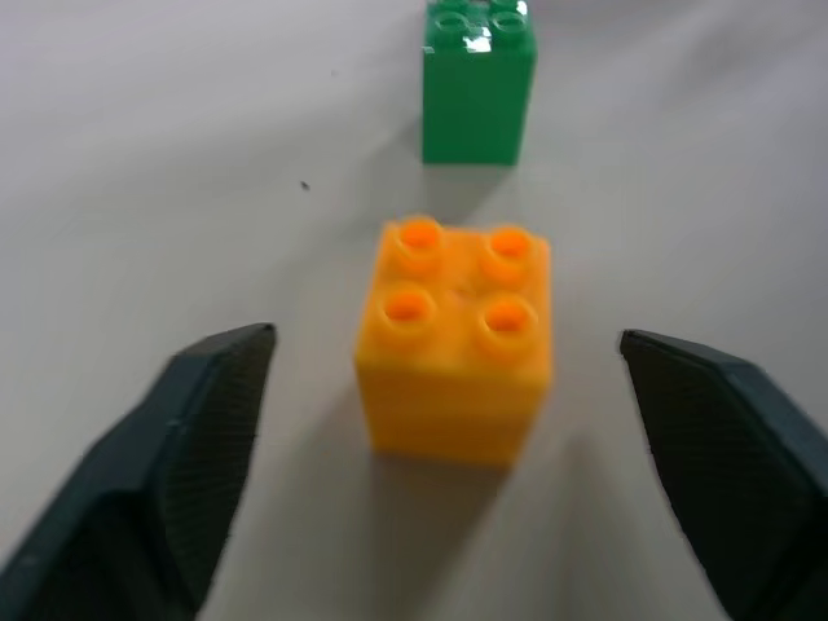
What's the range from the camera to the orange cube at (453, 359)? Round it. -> 9 cm
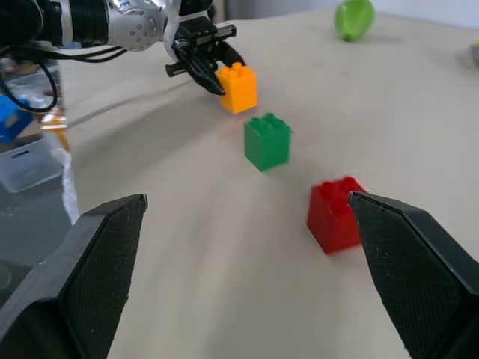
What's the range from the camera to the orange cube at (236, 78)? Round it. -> 33 cm
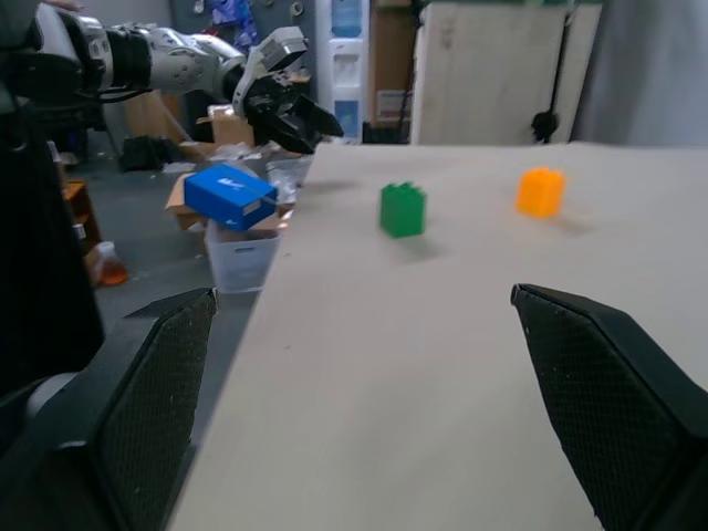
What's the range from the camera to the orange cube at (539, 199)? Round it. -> 44 cm
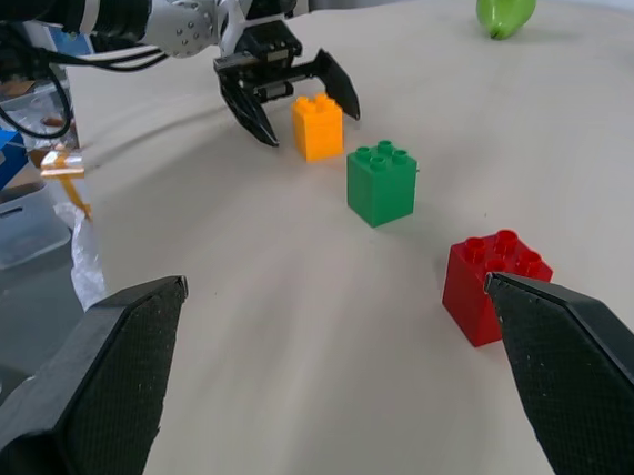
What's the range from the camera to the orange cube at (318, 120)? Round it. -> 34 cm
